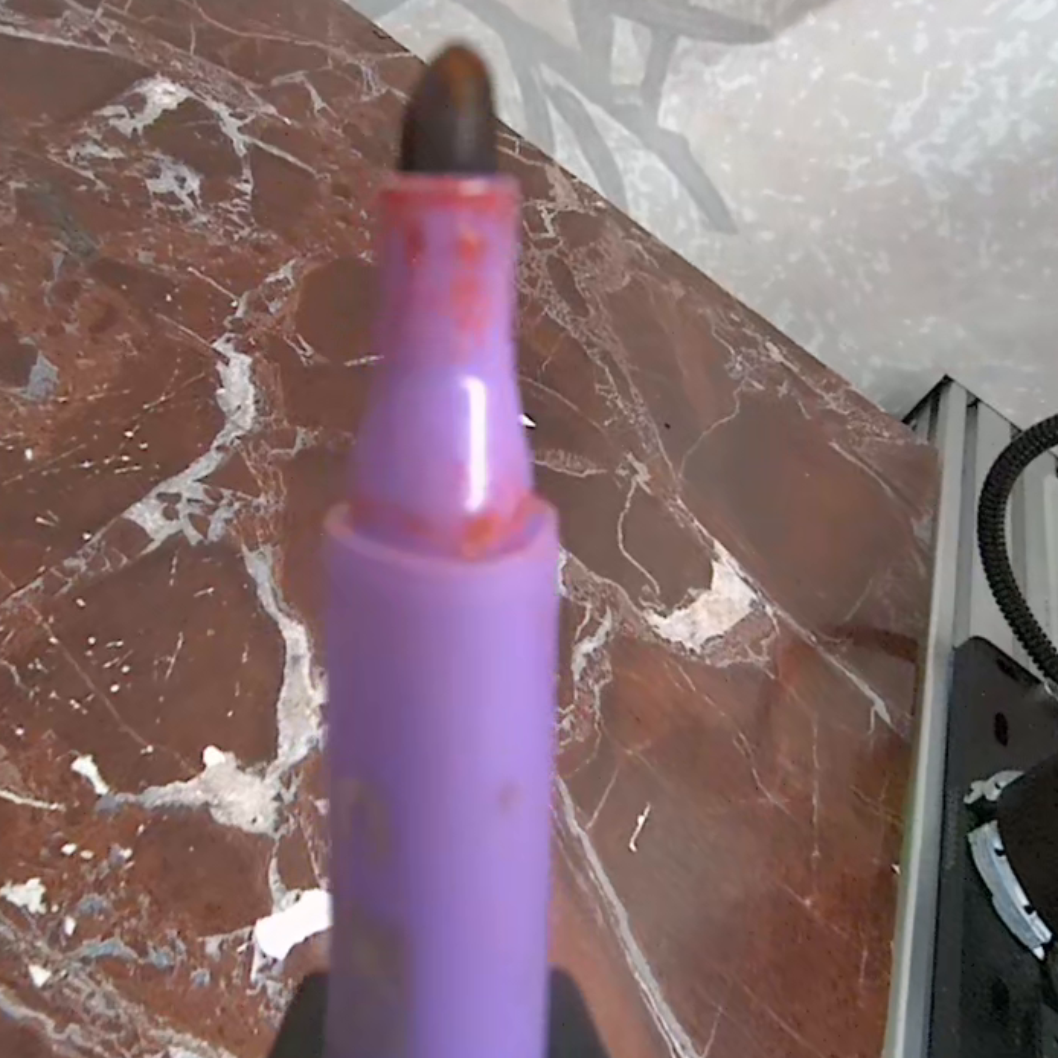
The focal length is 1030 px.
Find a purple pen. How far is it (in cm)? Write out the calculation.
Position in the image: (444, 535)
Edges: (327, 705), (554, 705)
Apparent size = 554 - 327 = 227 px
Actual size ~ 1.4 cm
Distance = focal length * actual size / apparent size = 1030 * 1.4 / 227 = 6.4 cm
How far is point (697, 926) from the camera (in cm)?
28.2
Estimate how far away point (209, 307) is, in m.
0.36
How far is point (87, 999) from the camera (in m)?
0.21
